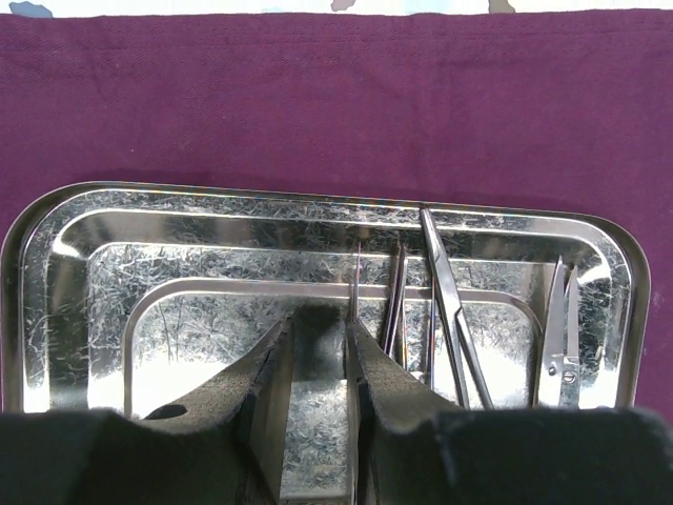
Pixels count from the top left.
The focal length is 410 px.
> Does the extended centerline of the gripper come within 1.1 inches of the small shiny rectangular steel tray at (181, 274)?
no
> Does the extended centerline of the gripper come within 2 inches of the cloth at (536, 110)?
no
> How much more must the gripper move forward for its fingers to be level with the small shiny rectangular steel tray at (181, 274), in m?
approx. 0.020 meters
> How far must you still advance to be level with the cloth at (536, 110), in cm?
approx. 7.1 centimeters
